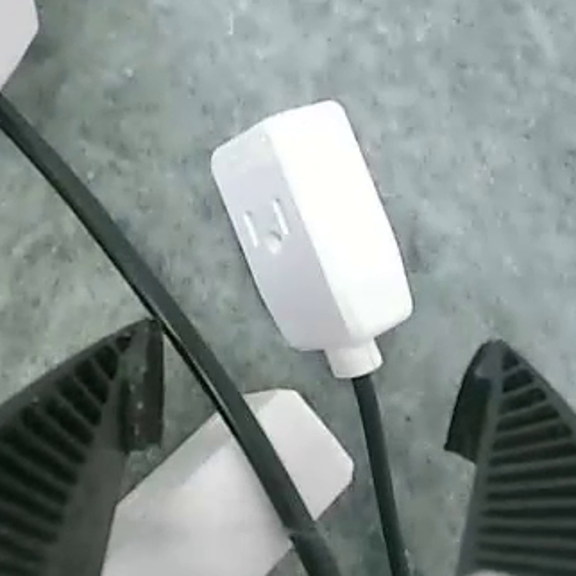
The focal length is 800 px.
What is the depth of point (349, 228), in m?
0.163
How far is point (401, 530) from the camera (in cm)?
18.0
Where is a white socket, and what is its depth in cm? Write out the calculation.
Pixel: (313, 224)
Edge pixels: (268, 117), (370, 373)
Size in pixels = sqrt((370 - 268)^2 + (373 - 117)^2) = 276 px
Physical size: about 5.8 cm
Depth = focal length * physical size / size in pixels = 800 * 5.8 / 276 = 16.8 cm
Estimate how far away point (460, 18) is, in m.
0.231
